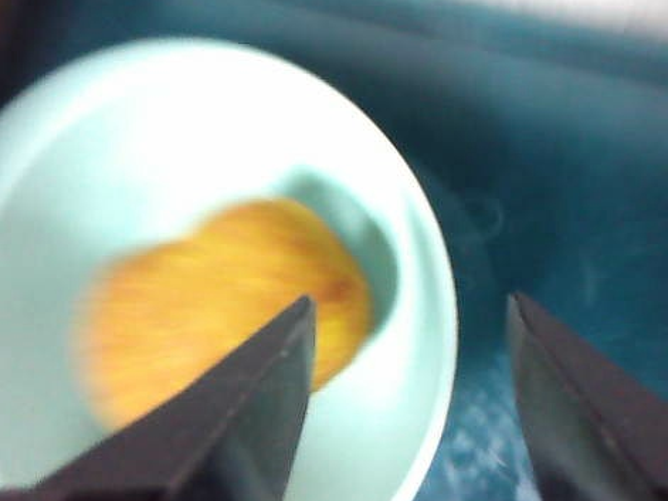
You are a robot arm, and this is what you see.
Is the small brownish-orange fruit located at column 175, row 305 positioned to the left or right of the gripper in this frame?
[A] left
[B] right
[A] left
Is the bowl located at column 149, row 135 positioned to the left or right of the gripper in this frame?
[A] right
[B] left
[B] left
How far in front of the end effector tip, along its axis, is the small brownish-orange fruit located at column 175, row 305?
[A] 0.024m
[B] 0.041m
[A] 0.024m
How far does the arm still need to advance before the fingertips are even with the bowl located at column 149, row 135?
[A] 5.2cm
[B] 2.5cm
[A] 5.2cm
